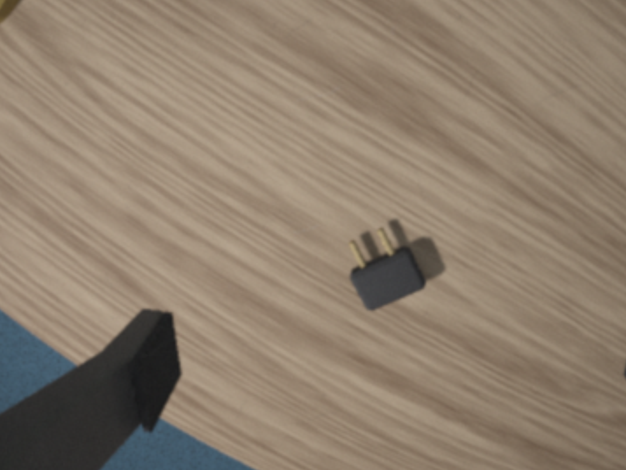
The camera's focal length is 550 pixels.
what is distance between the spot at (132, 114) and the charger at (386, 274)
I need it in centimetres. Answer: It's about 18.5 cm.
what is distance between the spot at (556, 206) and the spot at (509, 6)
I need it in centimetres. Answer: It's about 12.8 cm.
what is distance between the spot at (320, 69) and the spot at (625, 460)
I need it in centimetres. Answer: It's about 39.8 cm.
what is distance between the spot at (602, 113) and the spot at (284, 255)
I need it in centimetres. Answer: It's about 21.8 cm.
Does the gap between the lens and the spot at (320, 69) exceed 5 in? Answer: Yes.
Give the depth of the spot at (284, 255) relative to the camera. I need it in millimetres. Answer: 349 mm from the camera.
